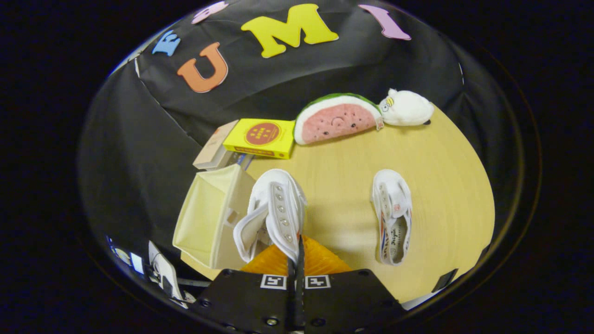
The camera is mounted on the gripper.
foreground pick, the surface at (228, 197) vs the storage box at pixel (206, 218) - the surface at (228, 197)
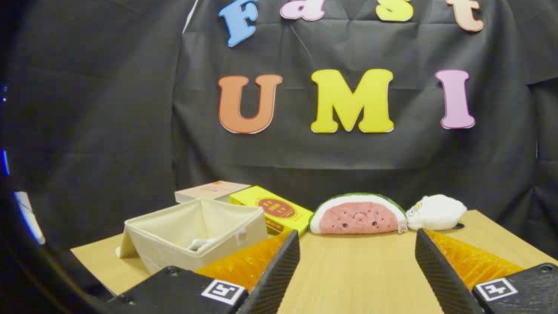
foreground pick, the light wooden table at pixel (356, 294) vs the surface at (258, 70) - the light wooden table at pixel (356, 294)
